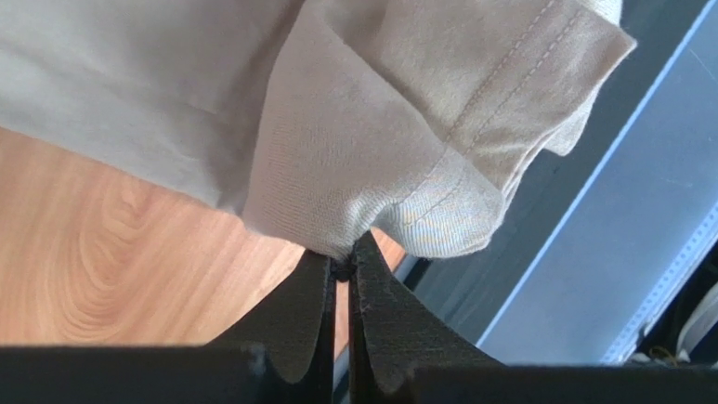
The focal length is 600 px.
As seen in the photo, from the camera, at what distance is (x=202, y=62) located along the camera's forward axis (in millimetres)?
206

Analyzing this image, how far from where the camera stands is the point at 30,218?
199 millimetres

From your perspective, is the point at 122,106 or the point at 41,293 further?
the point at 41,293

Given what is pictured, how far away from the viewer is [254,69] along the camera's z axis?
0.723 feet

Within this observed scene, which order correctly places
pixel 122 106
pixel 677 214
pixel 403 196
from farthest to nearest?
1. pixel 677 214
2. pixel 122 106
3. pixel 403 196

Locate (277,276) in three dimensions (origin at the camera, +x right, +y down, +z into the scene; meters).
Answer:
(-0.040, 0.036, 0.296)

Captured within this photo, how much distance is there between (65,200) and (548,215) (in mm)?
331

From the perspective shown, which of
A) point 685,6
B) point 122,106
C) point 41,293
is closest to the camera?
point 122,106

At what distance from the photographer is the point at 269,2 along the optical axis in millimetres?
208

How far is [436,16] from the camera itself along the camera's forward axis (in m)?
0.141

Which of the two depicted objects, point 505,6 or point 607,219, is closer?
point 505,6

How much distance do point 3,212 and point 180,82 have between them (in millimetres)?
71

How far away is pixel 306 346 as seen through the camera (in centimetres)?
7.6

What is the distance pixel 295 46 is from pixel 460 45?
41 millimetres

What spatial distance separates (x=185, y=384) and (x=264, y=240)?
0.808 feet

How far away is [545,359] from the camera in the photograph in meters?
0.613

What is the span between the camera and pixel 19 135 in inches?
7.14

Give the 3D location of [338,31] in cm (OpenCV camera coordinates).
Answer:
(-0.5, -4.5, 15.5)

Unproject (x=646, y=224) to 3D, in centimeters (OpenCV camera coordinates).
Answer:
(27.3, 2.0, 57.9)

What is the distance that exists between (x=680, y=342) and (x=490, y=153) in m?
1.105

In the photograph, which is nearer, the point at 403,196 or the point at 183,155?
the point at 403,196

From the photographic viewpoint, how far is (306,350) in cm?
7.5

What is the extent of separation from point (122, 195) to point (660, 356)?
1051mm
